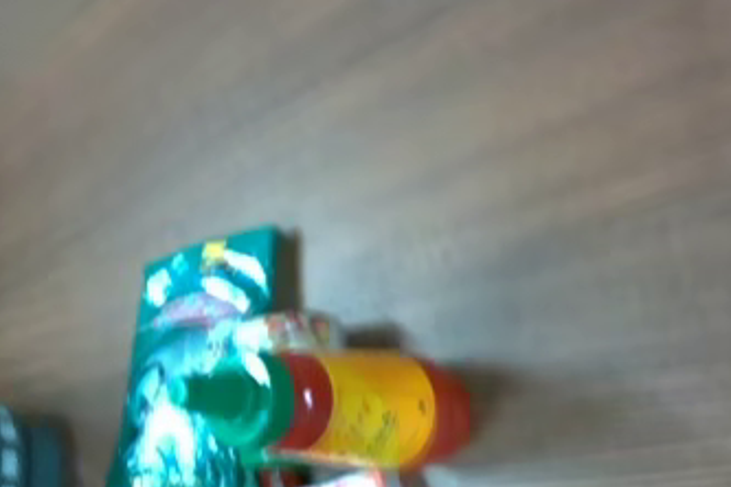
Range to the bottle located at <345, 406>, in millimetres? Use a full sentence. The distance from the camera to the bottle located at <345, 406> is 302 millimetres.
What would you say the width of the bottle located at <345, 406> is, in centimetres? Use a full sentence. From the image, the width of the bottle located at <345, 406> is estimated at 4.7 centimetres.
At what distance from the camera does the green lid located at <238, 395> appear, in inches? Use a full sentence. Relative to the camera, the green lid located at <238, 395> sits at a depth of 10.8 inches.
